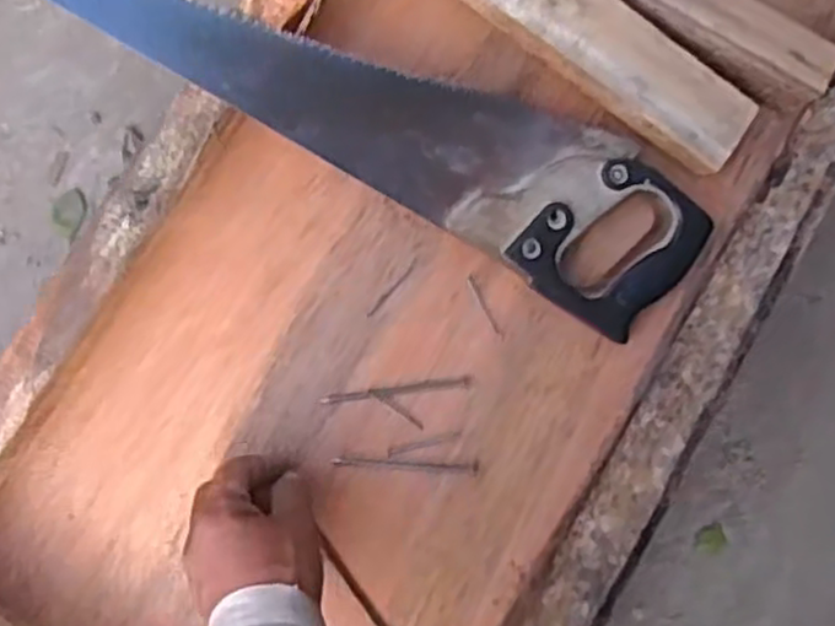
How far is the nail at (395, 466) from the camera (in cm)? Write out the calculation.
Endpoints: (330, 463), (479, 468)
Actual size: about 10.2 cm
Apparent size = sqrt((479 - 330)^2 + (468 - 463)^2) = 149 px
Focal length: about 880 px
Distance = focal length * actual size / apparent size = 880 * 10.2 / 149 = 60.2 cm
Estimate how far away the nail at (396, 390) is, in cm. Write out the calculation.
Endpoints: (320, 400), (472, 380)
Actual size: about 10.7 cm
Apparent size = sqrt((472 - 320)^2 + (400 - 380)^2) = 153 px
Distance = focal length * actual size / apparent size = 880 * 10.7 / 153 = 61.5 cm
